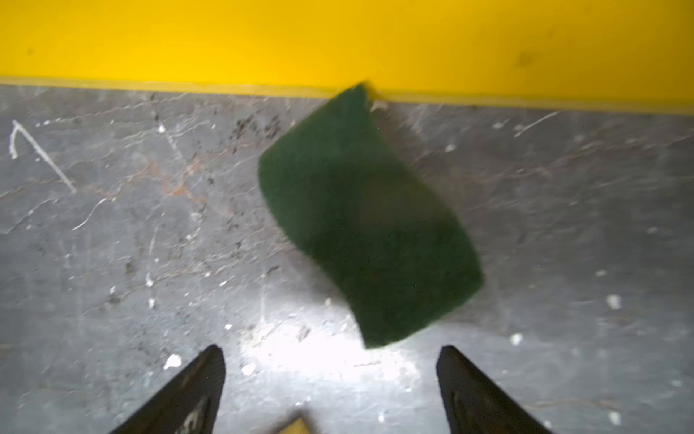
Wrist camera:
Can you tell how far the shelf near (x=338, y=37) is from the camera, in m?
0.132
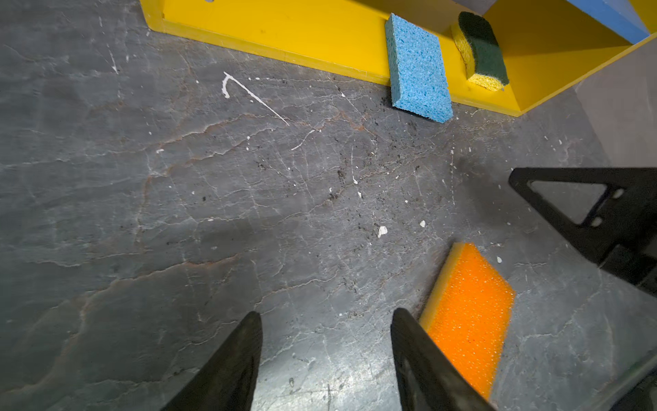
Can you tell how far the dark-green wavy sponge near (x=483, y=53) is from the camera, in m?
0.333
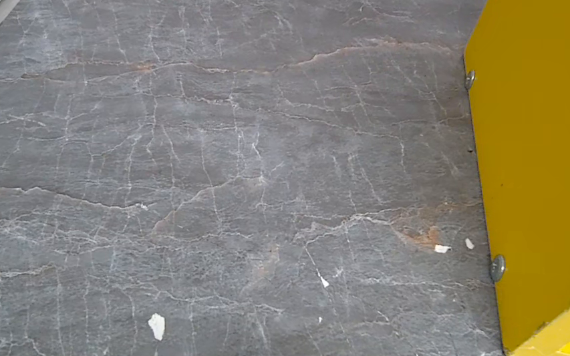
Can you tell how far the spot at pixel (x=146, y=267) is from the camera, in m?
0.184
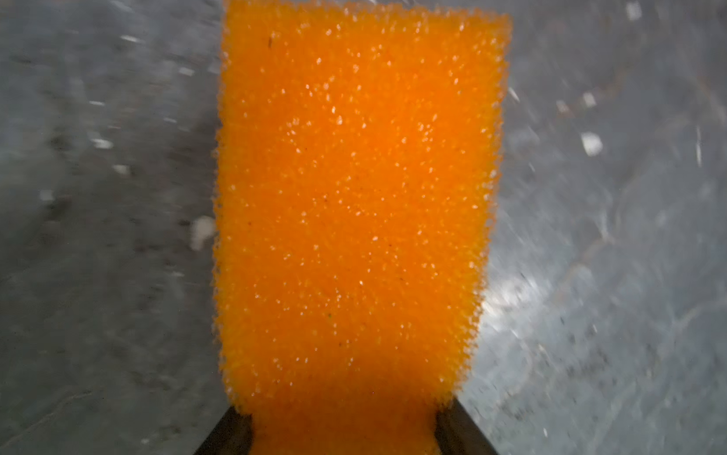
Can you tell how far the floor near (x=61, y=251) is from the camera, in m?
0.107
